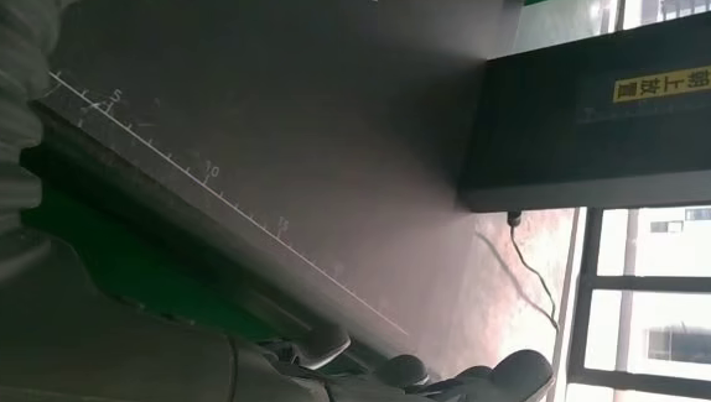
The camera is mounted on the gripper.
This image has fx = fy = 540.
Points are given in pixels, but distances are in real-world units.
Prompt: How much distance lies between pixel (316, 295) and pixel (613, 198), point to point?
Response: about 23.1 cm

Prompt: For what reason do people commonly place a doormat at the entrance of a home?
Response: A doormat allows people to wipe dirt and moisture from their shoes before entering.

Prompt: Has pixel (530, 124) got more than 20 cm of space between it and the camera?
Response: yes

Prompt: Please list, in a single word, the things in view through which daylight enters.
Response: Windows

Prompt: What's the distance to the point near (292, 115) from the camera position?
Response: about 29.9 cm

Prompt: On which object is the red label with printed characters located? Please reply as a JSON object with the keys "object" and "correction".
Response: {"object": "the dark box-like object at the upper right", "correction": "The label is yellow, not red."}

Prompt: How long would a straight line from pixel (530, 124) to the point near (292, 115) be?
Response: about 22.7 cm

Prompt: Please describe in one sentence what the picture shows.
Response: The picture shows a dark surface marked with a white numbered scale, with grey gripper fingers along the lower edge, a dark box-like object bearing a yellow label at the upper right, and a thin cable near bright windows.

